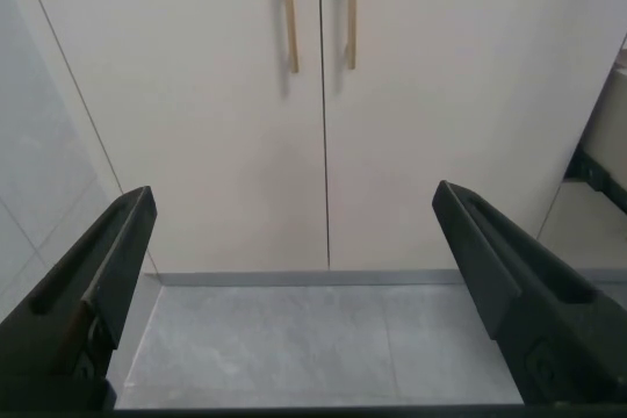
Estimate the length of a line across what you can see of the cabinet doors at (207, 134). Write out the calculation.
Physical size: about 39.8 cm
Opposite edges: (101, 138), (324, 130)
Size in pixels = sqrt((324 - 101)^2 + (138 - 130)^2) = 223 px
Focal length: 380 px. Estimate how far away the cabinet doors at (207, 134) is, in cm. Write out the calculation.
Depth = focal length * physical size / size in pixels = 380 * 39.8 / 223 = 67.8 cm
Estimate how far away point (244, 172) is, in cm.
71.1
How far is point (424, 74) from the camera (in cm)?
57.5
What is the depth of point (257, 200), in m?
0.75
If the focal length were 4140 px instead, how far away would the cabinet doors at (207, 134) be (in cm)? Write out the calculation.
Depth = focal length * physical size / size in pixels = 4140 * 39.8 / 223 = 738.9 cm
